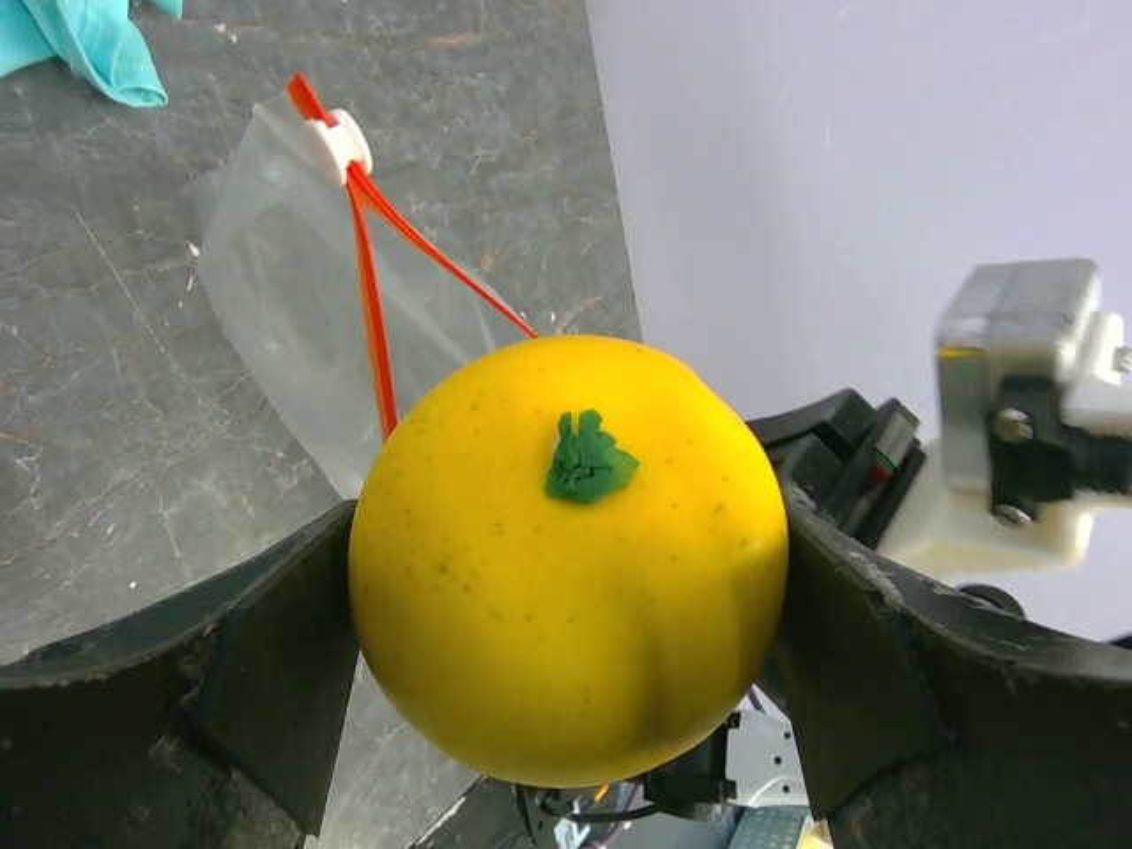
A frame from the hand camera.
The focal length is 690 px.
- the yellow fruit camera distance: 9.4 cm
- width across the yellow fruit: 6.9 cm
